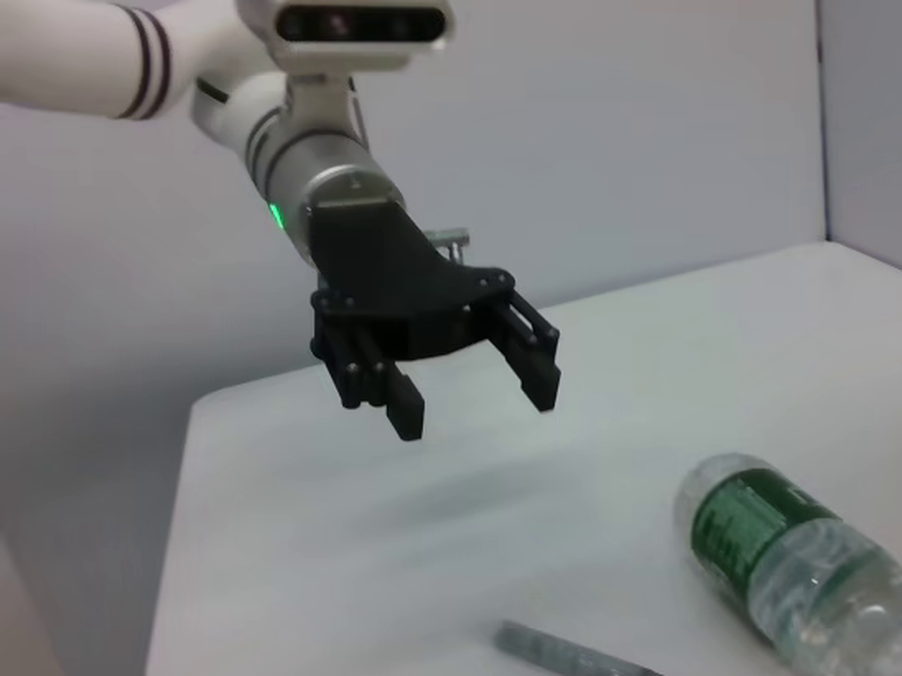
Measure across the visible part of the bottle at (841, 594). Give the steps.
True size ≈ 6.5 cm
Endpoints: (778, 652), (888, 553)
Size in pixels = sqrt((888 - 778)^2 + (652 - 553)^2) = 148 px
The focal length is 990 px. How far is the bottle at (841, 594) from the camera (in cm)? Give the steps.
Distance = focal length * true size / size in pixels = 990 * 6.5 / 148 = 43.5 cm
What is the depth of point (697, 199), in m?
0.911
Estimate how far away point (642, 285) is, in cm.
92.0
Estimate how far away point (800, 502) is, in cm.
44.3
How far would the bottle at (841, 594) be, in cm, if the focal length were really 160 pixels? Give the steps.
Distance = focal length * true size / size in pixels = 160 * 6.5 / 148 = 7.0 cm
